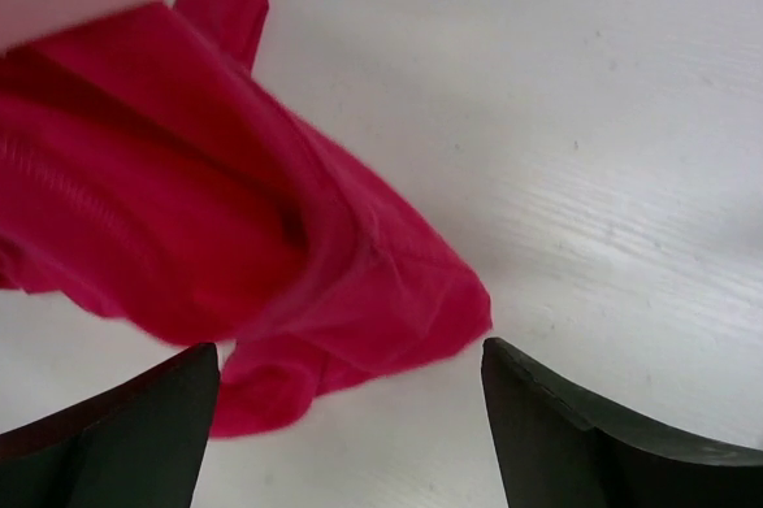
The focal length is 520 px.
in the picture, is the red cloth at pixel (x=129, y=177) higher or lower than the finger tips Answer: higher
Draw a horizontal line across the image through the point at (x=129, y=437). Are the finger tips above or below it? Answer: above
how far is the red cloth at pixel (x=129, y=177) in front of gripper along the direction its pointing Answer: 3.4 cm
